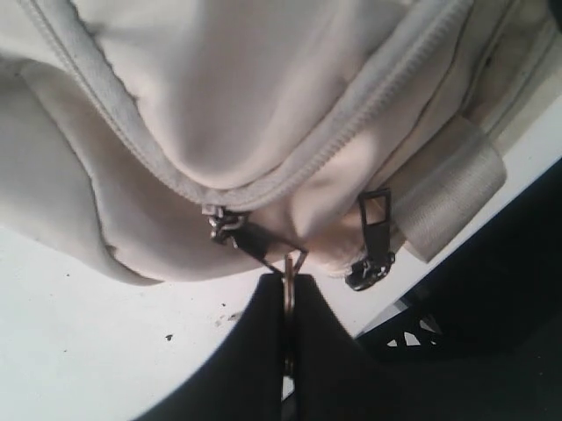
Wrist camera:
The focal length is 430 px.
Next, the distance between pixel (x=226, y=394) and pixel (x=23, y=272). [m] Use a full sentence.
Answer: The segment joining pixel (x=226, y=394) and pixel (x=23, y=272) has a length of 0.264 m.
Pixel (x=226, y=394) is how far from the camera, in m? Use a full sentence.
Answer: The camera is separated from pixel (x=226, y=394) by 0.066 m.
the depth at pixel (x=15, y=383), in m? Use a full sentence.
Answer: The camera sees pixel (x=15, y=383) at a depth of 0.287 m.
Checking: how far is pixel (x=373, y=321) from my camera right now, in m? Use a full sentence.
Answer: Pixel (x=373, y=321) sits 0.300 m from the camera.
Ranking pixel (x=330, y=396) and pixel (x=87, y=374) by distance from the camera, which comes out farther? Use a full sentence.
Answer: Of pixel (x=330, y=396) and pixel (x=87, y=374), the one sitting further away is pixel (x=87, y=374).
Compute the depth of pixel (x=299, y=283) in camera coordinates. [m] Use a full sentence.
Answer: In this image, the depth of pixel (x=299, y=283) is roughly 0.108 m.
